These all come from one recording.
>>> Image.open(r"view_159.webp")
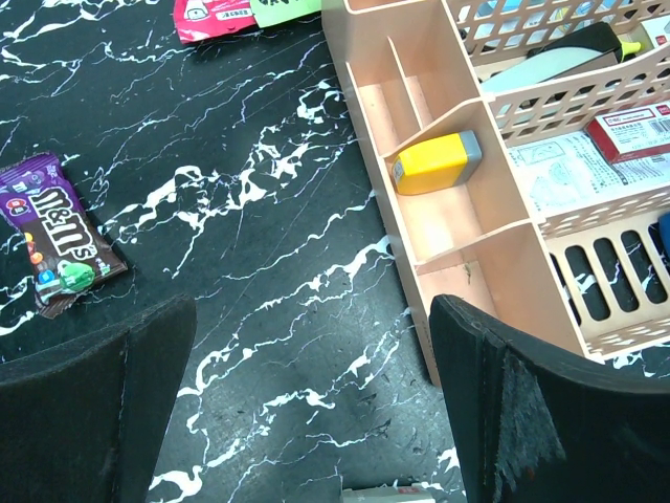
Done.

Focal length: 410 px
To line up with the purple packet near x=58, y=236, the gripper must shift left.
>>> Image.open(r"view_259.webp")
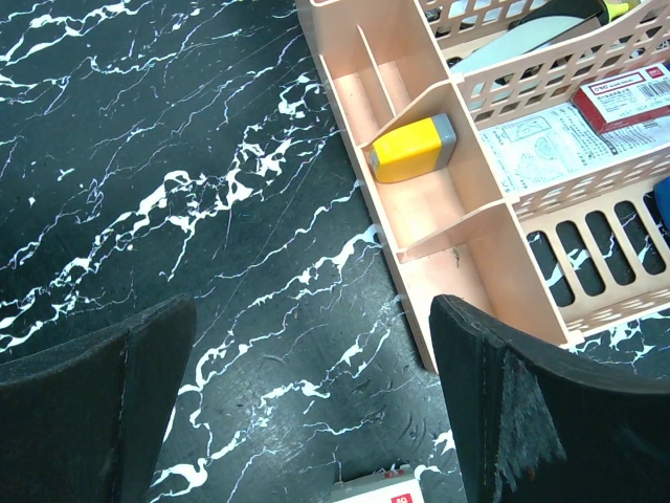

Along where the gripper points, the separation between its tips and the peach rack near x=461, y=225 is 0.087 m.
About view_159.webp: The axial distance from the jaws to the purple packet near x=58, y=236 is 0.111 m.
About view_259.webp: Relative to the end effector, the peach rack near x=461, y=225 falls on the right.
